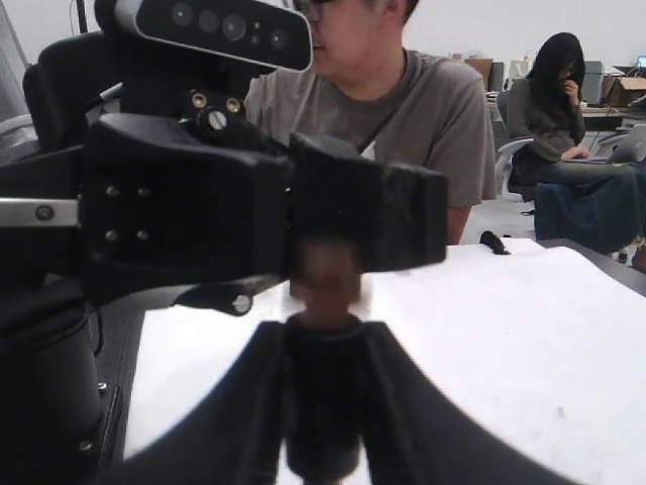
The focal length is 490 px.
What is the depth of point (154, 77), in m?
0.187
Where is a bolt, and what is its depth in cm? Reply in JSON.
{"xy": [216, 118], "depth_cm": 17.7}
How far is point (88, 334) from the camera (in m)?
0.368
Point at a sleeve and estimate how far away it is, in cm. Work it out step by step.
Position in the image: (462, 154)
Opposite edges: (458, 91), (461, 208)
Apparent size = sqrt((461 - 458)^2 + (208 - 91)^2) = 117 px
Physical size ≈ 16.6 cm
Depth = focal length * physical size / apparent size = 490 * 16.6 / 117 = 69.5 cm
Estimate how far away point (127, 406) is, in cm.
42.2
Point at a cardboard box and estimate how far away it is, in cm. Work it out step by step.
Position in the image: (622, 91)
Opposite edges: (624, 77), (624, 106)
Apparent size = 106 - 77 = 29 px
Physical size ≈ 19.7 cm
Depth = focal length * physical size / apparent size = 490 * 19.7 / 29 = 332.9 cm
